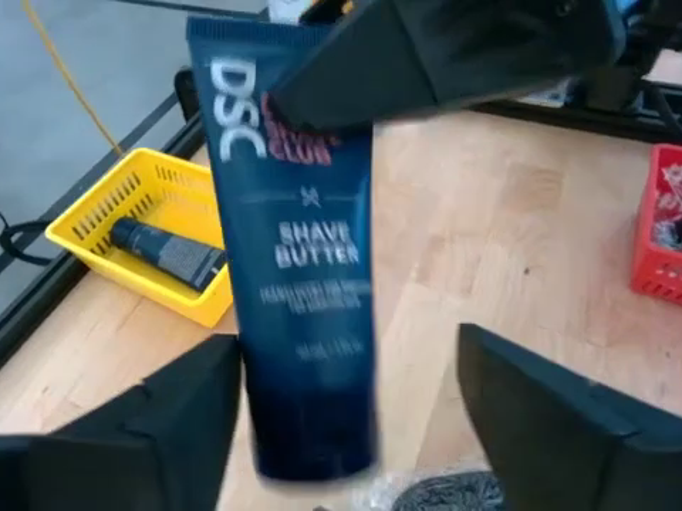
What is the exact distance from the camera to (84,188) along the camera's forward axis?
5.479ft

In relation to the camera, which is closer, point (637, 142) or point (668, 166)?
point (668, 166)

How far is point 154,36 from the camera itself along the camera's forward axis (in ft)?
8.038

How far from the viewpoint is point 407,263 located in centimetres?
37.5

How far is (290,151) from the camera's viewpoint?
0.327 ft

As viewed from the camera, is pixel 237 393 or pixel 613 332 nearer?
pixel 237 393

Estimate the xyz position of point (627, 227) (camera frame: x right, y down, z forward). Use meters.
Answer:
(0.231, -0.022, 0.389)

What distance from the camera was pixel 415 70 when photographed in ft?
0.346

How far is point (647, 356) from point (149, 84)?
2.326 m

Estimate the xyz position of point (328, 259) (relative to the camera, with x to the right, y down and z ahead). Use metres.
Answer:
(-0.003, 0.001, 0.101)

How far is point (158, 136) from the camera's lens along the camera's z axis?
1.881 meters

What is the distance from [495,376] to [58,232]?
0.349 meters

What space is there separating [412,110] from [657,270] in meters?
0.290

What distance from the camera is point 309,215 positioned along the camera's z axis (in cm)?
10.0

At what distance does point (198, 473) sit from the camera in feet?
0.240

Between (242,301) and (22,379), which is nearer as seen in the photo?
(242,301)

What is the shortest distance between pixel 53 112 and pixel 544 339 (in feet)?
7.630

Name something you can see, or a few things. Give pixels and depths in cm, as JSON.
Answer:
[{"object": "dark blue tube", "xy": [301, 286], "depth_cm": 9.9}, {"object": "yellow tray", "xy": [90, 213], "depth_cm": 35.6}]
